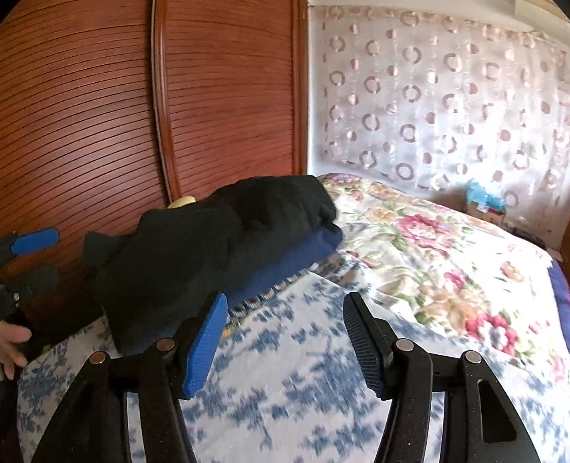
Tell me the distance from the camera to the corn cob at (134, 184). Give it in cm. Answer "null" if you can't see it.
null
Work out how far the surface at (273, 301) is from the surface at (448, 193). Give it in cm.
around 166.3 centimeters
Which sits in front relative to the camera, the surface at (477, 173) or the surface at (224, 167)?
the surface at (224, 167)
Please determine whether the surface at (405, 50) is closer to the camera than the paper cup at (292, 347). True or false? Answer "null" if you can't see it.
null
